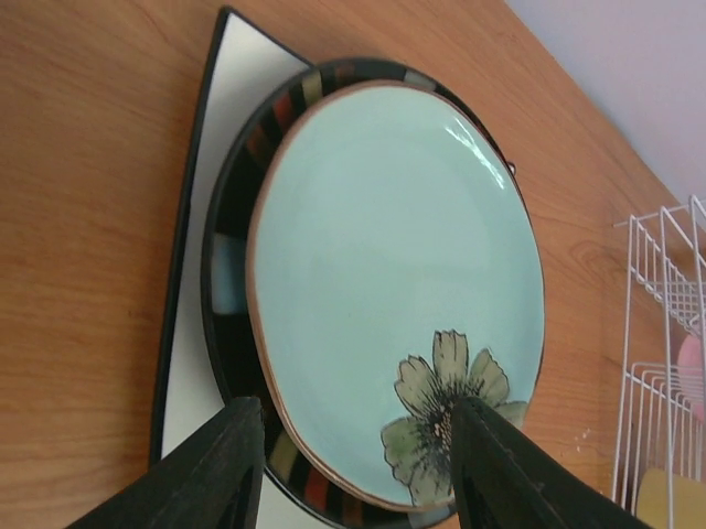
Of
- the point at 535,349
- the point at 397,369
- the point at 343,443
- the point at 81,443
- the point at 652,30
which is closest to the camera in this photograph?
the point at 81,443

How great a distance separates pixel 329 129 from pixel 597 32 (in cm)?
39.1

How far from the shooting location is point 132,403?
0.157 metres

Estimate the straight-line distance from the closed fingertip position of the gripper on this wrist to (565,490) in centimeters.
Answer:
4.8

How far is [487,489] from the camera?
0.238 feet

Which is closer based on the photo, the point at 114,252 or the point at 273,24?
the point at 114,252

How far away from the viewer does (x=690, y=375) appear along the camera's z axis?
602mm

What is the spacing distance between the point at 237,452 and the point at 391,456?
12.7cm

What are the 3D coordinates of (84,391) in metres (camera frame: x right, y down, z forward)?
(-0.091, 0.043, 0.147)

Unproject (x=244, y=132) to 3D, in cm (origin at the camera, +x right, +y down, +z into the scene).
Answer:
(-3.8, -4.8, 15.6)

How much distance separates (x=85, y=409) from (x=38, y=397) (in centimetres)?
1.5

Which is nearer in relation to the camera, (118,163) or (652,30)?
(118,163)

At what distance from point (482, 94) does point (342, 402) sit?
0.898ft

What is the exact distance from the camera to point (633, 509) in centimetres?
42.5

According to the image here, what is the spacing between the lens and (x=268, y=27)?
21.5cm

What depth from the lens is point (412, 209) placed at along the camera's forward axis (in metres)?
0.211

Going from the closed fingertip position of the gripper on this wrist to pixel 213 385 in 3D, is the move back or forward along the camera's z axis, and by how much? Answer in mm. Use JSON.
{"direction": "forward", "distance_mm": 61}

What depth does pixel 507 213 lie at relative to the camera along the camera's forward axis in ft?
0.836

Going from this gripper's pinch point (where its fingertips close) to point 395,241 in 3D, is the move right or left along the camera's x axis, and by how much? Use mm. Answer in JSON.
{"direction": "right", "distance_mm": 20}

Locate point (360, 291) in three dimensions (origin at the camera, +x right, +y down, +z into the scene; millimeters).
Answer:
(5, 11, 190)

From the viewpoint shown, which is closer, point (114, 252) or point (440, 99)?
point (114, 252)

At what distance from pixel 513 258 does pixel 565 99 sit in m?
0.280

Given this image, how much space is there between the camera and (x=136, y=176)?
0.548ft

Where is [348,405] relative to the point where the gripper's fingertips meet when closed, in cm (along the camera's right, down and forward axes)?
(-0.2, 2.2, 8.2)

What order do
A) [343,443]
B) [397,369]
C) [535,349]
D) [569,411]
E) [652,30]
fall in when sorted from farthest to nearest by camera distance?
[652,30] > [569,411] > [535,349] > [397,369] > [343,443]

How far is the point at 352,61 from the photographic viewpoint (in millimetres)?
195

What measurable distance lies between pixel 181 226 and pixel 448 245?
0.132 meters
